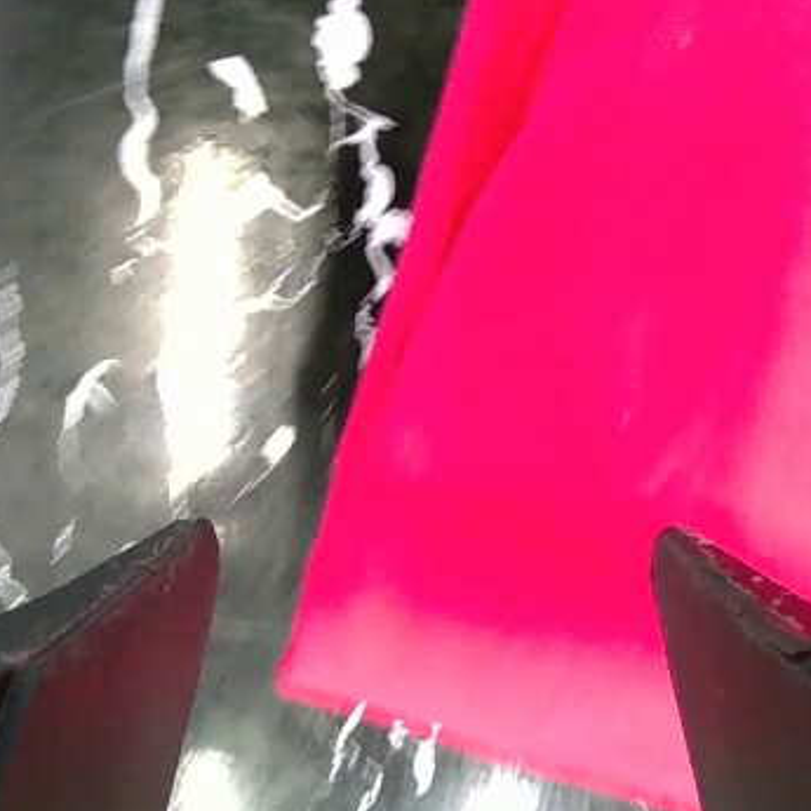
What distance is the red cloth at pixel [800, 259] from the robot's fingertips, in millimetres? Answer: I'd put it at 75 mm.
